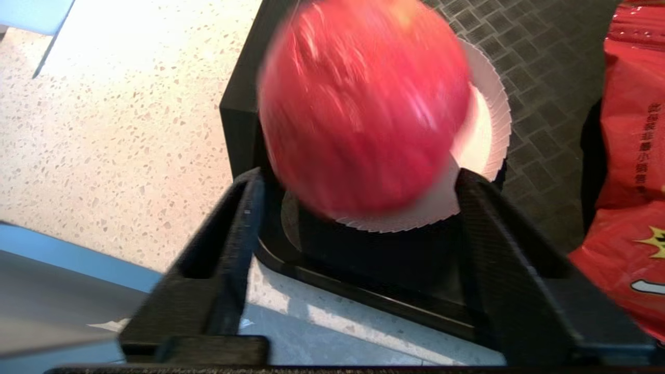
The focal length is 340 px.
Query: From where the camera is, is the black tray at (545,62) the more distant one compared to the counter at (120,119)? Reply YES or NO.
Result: NO.
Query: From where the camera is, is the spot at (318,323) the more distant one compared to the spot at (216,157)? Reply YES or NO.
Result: NO.
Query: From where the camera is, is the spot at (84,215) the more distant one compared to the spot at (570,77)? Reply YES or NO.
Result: YES.
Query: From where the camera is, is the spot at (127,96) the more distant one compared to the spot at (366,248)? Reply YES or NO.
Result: YES.
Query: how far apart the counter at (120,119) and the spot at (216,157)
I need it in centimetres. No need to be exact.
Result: 10
